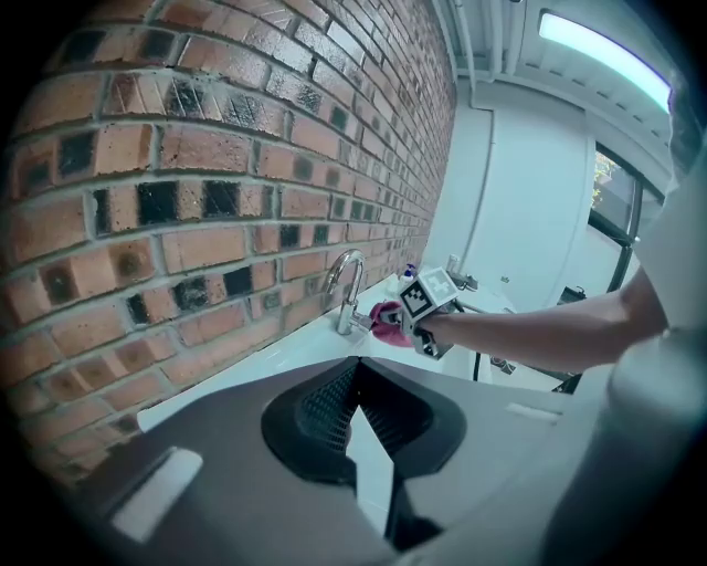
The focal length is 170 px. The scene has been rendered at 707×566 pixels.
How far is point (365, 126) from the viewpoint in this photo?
30.2 centimetres

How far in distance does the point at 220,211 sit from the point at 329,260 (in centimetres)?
25.9

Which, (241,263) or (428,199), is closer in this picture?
(241,263)

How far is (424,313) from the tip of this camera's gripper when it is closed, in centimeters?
19.0

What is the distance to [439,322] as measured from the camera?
276mm

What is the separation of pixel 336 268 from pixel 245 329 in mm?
201

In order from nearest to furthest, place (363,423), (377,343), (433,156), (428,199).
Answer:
1. (363,423)
2. (377,343)
3. (433,156)
4. (428,199)

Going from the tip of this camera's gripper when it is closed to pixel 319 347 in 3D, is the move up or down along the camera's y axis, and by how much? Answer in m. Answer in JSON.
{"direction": "down", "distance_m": 0.112}

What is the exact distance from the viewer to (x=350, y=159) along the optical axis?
317mm

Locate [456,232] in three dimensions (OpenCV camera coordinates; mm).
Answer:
(913, -437, 1349)

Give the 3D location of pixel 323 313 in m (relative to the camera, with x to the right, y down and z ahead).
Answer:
(-0.094, 0.093, 0.463)

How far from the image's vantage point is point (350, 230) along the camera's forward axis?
0.43 m

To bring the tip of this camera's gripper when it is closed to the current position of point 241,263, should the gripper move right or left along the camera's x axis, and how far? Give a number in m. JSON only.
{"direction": "left", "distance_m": 0.179}

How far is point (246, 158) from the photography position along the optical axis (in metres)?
0.16

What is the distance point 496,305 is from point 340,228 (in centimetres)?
130.4

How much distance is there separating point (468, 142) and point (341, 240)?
5.449 ft

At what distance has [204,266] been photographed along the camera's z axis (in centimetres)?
17.5

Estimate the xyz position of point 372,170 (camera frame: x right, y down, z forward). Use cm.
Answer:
(4.5, -29.4, 39.7)

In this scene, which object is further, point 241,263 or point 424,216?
point 424,216

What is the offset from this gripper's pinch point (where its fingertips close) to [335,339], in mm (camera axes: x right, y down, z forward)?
(-64, 105, 319)

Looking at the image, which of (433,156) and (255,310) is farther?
(433,156)

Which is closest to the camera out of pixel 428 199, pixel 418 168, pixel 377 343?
pixel 377 343

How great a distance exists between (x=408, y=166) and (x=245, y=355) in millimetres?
789

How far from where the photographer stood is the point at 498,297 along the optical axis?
1175 mm

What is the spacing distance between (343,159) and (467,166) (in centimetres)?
151.1

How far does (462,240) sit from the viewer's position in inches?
52.77

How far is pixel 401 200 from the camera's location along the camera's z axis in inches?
24.95
